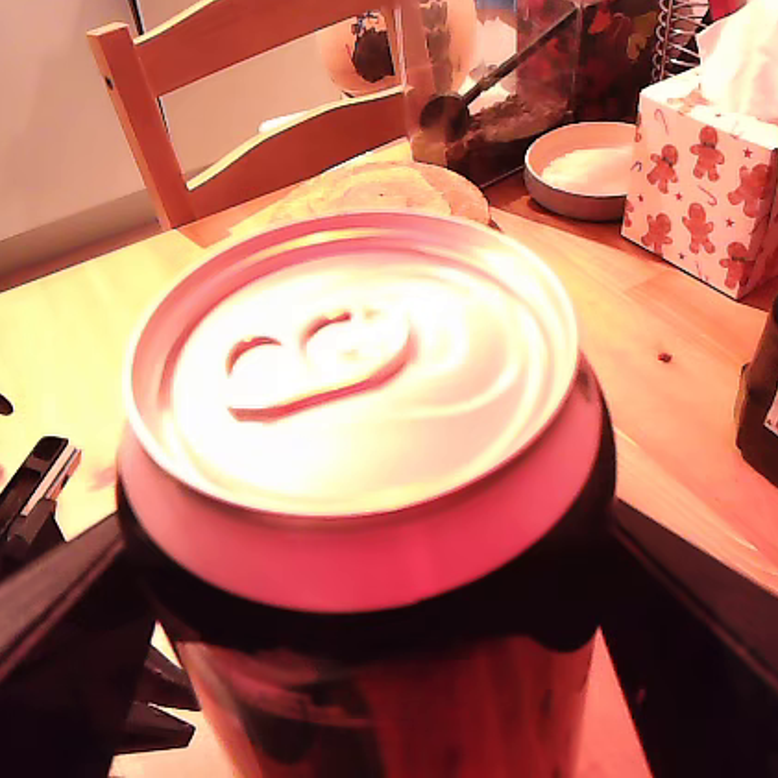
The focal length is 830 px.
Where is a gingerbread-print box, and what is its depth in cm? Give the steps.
Pixel: (734, 194)
Edge pixels: (726, 292), (751, 118)
Span in pixels = √((751 - 726)² + (292 - 118)²) = 176 px
Physical span ≈ 12.3 cm
Depth = focal length × physical span / span in pixels = 830 × 12.3 / 176 = 58.0 cm
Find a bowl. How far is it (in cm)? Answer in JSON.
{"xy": [599, 196], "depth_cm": 67.5}
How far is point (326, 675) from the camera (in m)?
0.088
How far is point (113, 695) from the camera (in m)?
0.109
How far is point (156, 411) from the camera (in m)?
0.098
